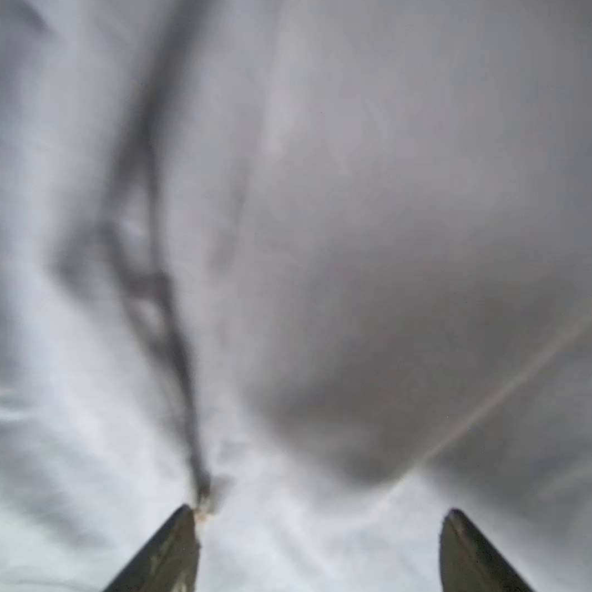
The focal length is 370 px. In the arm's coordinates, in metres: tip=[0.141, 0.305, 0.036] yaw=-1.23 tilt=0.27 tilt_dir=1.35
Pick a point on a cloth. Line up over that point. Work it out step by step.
Cloth: pixel (400, 250)
Spot straight below the gripper: (340, 450)
Offset right in the picture ≈ 0.014 m
Offset up in the picture ≈ 0.061 m
Picture right, in the arm's axes = (cos(yaw), sin(yaw)) = (cos(-1.23), sin(-1.23)) = (0.334, -0.942)
Picture up, in the arm's axes = (-sin(yaw), cos(yaw)) = (0.942, 0.334)
Move = offset right × picture right + offset up × picture up = 0.014 × (0.334, -0.942) + 0.061 × (0.942, 0.334) = (0.062, 0.007) m
Goal = tip + move = (0.141, 0.305) + (0.062, 0.007) = (0.203, 0.312) m
Length of the move = √(0.062² + 0.007²) = 0.062 m
Lined up before the move (within 0.02 m)? 0.062 ≥ 0.02, so no
